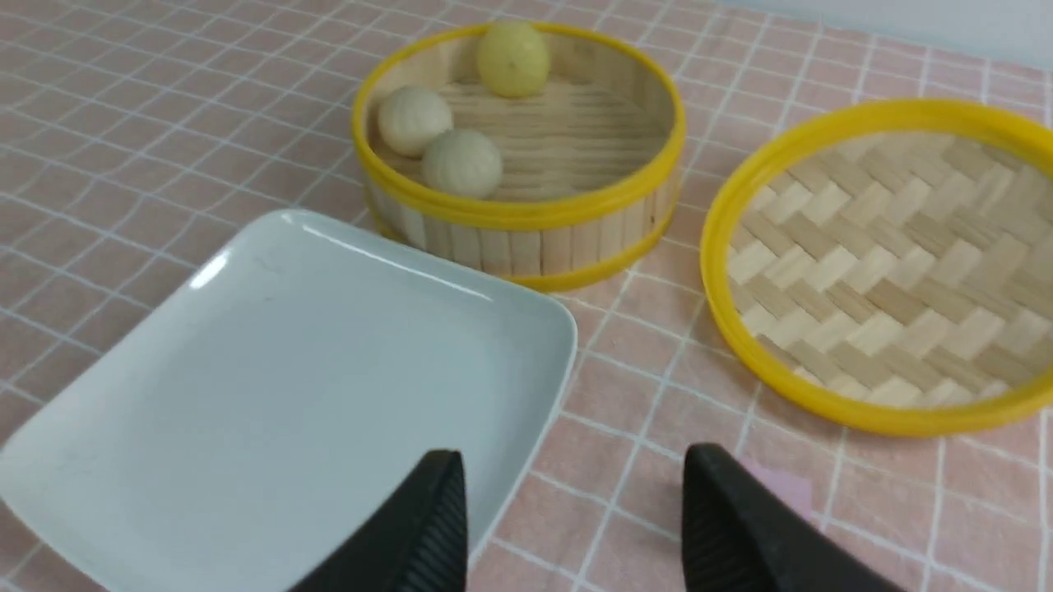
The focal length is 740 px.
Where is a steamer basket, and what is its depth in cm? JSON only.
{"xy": [572, 220], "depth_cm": 43.6}
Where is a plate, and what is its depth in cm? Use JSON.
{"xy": [338, 354], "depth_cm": 43.6}
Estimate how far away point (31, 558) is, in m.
0.357
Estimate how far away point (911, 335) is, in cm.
42.5
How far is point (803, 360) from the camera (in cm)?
42.6
